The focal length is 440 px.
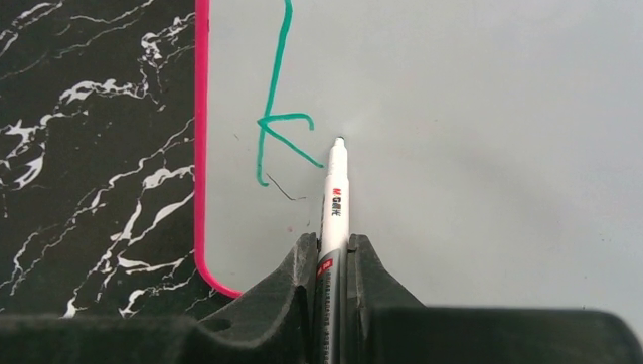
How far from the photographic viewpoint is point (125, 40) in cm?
39.0

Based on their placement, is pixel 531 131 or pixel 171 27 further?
pixel 171 27

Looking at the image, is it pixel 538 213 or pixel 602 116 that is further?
pixel 538 213

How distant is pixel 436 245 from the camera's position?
0.219 m

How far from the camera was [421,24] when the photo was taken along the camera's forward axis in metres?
0.170

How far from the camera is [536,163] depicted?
186 mm

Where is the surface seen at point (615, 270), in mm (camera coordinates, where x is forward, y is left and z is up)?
(204, -147, -44)

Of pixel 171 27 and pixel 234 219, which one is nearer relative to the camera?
pixel 234 219

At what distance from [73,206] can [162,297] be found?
3.73 inches

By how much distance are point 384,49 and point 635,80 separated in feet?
0.328

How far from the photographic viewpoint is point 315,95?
0.192 metres

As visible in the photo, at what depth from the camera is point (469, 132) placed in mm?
186

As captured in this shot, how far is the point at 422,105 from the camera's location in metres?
0.185

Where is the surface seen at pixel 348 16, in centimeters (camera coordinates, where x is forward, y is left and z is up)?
(17.4, -1.1, 6.5)

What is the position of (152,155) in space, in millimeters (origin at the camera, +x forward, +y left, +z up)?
(338, 126, 20)

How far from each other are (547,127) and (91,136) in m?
0.317

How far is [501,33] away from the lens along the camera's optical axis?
0.165 m

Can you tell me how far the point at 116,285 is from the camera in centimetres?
29.2

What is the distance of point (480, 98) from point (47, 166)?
30.6 centimetres

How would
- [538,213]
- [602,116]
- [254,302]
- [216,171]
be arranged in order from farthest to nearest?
[216,171] > [538,213] > [602,116] > [254,302]

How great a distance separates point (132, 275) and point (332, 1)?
221 millimetres

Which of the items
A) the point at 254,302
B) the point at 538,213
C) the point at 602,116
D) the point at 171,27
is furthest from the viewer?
the point at 171,27

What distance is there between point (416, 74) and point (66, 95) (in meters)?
0.302
